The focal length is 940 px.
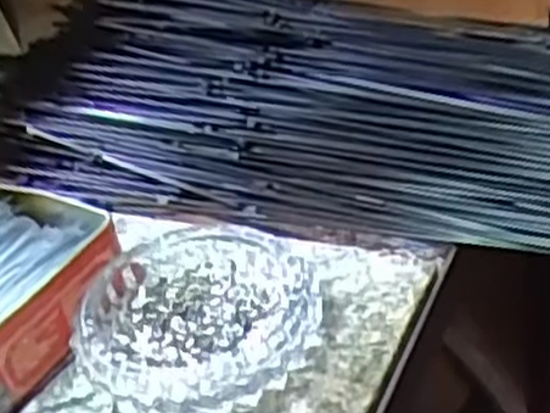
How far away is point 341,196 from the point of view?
603 millimetres

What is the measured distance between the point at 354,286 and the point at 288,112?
0.201 metres

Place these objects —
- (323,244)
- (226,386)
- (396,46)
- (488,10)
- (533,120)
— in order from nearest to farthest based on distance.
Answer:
(226,386), (323,244), (533,120), (396,46), (488,10)

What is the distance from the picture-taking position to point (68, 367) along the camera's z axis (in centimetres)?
49.8

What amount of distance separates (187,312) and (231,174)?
15.3 centimetres

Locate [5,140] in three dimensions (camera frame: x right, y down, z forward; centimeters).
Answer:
(-20.6, -5.0, 73.6)

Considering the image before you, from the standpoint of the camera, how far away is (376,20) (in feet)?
2.445

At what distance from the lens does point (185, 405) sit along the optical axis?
44.5 cm

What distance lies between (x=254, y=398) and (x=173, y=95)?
0.335 m

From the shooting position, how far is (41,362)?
497 mm

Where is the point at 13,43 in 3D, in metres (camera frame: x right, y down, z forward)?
(-0.248, -0.155, 0.913)

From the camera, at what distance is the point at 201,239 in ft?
1.751

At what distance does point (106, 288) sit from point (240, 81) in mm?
262

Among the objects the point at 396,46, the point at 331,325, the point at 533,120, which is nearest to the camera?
the point at 331,325

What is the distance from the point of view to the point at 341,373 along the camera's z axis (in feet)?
1.534

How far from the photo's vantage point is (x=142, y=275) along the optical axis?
0.533m

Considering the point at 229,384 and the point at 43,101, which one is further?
the point at 43,101

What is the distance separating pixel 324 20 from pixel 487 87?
179mm

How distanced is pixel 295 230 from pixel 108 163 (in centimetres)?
16.9

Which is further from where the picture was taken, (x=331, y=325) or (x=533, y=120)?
(x=533, y=120)

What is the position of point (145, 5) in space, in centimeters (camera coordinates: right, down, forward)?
(-11.4, -17.7, 84.3)

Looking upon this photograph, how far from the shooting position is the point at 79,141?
0.709 metres
